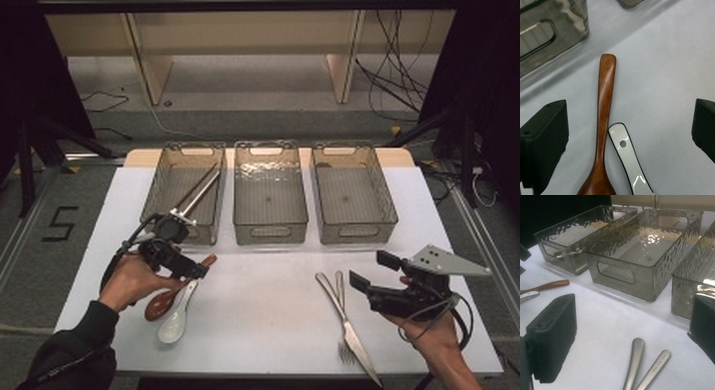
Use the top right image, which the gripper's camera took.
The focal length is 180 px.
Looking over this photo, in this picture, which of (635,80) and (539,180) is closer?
(539,180)

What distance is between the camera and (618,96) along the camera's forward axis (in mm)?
177

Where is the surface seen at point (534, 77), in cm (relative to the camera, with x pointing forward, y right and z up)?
(17.1, -8.1, 1.9)

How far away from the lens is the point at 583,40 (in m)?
0.177

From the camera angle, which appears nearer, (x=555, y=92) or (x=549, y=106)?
(x=549, y=106)

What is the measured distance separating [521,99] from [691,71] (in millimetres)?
173

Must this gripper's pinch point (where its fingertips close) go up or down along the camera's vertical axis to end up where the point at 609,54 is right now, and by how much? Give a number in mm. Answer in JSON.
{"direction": "up", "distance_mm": 50}

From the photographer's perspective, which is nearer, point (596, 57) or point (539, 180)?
point (539, 180)

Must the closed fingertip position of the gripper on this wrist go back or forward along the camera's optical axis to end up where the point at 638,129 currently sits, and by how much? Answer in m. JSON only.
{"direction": "forward", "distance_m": 0.060}

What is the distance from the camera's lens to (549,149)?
0.248 feet

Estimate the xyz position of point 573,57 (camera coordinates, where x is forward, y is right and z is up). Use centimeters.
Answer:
(17.8, -4.5, 4.1)

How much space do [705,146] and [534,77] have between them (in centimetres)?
15.7

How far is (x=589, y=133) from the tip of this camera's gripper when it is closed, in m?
0.071

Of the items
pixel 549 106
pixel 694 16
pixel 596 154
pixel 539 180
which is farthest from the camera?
pixel 694 16

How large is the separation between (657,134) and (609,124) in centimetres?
4.8

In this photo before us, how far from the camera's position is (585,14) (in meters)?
0.142

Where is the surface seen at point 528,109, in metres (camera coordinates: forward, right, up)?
(0.167, -0.085, -0.012)

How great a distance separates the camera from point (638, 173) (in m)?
0.166

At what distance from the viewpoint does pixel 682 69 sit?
0.186 meters

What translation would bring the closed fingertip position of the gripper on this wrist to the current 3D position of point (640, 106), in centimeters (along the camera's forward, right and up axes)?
(6.3, 1.4, -0.1)

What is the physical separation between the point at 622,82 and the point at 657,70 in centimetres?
3.9

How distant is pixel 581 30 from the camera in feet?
0.518

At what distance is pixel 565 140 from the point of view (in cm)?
9.4

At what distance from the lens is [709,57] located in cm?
19.0

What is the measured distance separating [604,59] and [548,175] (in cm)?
12.3

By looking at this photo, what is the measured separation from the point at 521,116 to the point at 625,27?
0.451 ft

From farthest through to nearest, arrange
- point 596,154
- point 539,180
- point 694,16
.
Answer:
point 694,16 → point 596,154 → point 539,180
